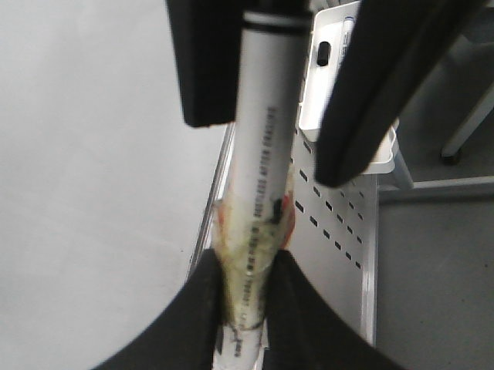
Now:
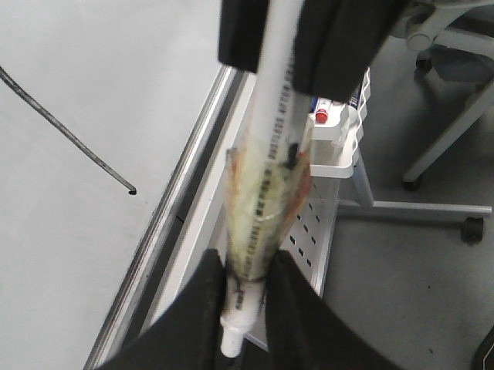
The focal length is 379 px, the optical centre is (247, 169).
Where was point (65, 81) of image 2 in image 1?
[74, 140]
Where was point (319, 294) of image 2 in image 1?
[373, 291]
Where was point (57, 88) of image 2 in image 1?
[65, 151]
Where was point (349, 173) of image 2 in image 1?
[390, 167]
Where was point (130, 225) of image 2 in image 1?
[168, 280]
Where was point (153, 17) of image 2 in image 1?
[160, 44]
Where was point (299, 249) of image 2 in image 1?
[346, 253]
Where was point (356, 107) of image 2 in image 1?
hidden
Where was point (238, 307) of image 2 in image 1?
moved
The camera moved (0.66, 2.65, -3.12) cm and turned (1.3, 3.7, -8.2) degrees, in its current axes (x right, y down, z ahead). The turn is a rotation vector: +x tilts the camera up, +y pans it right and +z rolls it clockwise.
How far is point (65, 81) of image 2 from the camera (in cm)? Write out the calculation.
Same point in image 1: (74, 140)
Lens distortion: small
With the camera's turn undone = (74, 140) rotated by (-1.3, -3.7, 8.2) degrees = (50, 121)
Disparity in y = 121 - 81 = 40 px
Pixels from centre = 121 - 169 = -48 px
Depth = (focal length · move down - pixels from centre · move ahead) / disparity = (379 · 2.65 - (-48) · (-3.12)) / 40 = (1004.35 - 149.76) / 40 = 854.59 / 40 = 21.4 cm
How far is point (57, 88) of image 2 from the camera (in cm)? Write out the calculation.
Same point in image 1: (65, 151)
Lens distortion: small
With the camera's turn undone = (65, 151) rotated by (-1.3, -3.7, 8.2) degrees = (38, 131)
Disparity in y = 131 - 88 = 43 px
Pixels from centre = 131 - 169 = -38 px
Depth = (focal length · move down - pixels from centre · move ahead) / disparity = (379 · 2.65 - (-38) · (-3.12)) / 43 = (1004.35 - 118.56) / 43 = 885.79 / 43 = 20.6 cm
